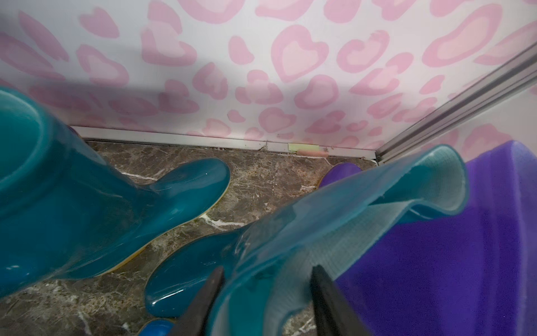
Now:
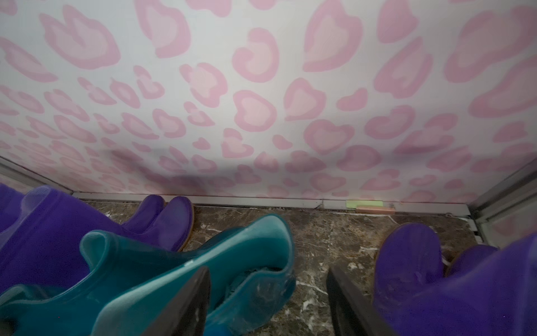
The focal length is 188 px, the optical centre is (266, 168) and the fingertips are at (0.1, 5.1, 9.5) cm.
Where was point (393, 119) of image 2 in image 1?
[367, 47]
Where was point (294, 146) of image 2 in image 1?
[254, 62]
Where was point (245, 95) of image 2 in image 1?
out of view
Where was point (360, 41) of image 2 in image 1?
out of view
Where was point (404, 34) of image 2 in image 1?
out of view
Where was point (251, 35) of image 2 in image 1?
out of view
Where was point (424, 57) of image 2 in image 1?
out of view
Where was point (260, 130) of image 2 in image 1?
[215, 21]
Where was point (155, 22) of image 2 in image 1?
out of view
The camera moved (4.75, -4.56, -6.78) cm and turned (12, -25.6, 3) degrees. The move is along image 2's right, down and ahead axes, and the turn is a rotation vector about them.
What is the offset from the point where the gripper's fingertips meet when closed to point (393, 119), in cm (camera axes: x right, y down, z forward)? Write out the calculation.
Same point in image 1: (367, 47)
Lens distortion: small
Corrected for the turn = (367, 47) rotated by (-12, 25.6, -3) degrees = (484, 51)
Shift in x = 484 - 393 = 91 px
Pixels from centre = 484 - 266 = 218 px
Depth = (focal length * move right - pixels from centre * move ahead) / shift = (188 * 4.75 - 218 * (-6.78)) / 91 = (893 - (-1478.04)) / 91 = 2371.04 / 91 = 26.1 cm
Right of the camera ~ 17.7 cm
Down from the camera ~ -6.3 cm
Offset = (right, down, depth) - fingertips = (17.7, -6.3, 26.1) - (0.1, 5.1, 9.5) = (17.6, -11.4, 16.6) cm
Between the fingers? no
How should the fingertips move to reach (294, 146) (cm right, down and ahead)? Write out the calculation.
Same point in image 1: (254, 62)
Lens distortion: small, but non-square pixels can throw off triangulation
Depth ~ 32.8 cm
Right of the camera ~ 4.9 cm
Down from the camera ~ -3.6 cm
Offset = (right, down, depth) - fingertips = (4.9, -3.6, 32.8) - (0.1, 5.1, 9.5) = (4.8, -8.7, 23.3) cm
Between the fingers? no
